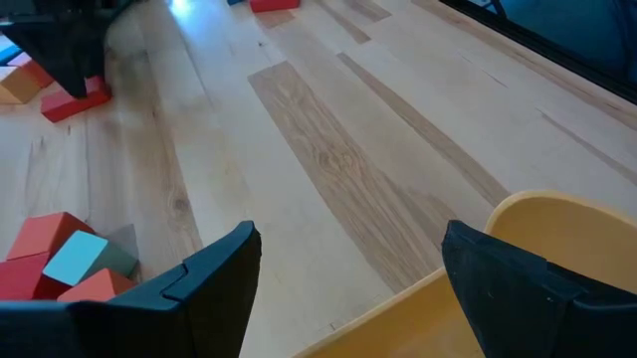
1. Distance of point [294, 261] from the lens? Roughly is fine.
~21 cm
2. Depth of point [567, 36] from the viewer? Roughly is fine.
~30 cm
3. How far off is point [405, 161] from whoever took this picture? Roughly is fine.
~24 cm
